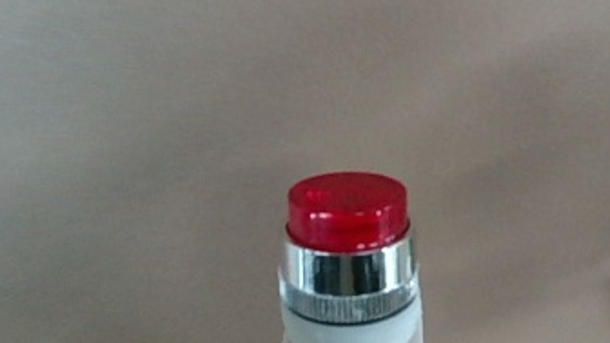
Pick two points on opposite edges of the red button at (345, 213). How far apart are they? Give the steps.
Physical size ≈ 2.3 cm
Endpoints: (289, 213), (407, 213)
Apparent size = 407 - 289 = 118 px
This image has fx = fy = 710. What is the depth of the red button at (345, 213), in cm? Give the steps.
Distance = focal length * physical size / apparent size = 710 * 2.3 / 118 = 13.8 cm
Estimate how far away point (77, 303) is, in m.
0.22
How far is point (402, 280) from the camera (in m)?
0.14
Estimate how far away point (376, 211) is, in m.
0.14
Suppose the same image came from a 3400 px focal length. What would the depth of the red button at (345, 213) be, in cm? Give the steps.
Distance = focal length * physical size / apparent size = 3400 * 2.3 / 118 = 66.3 cm
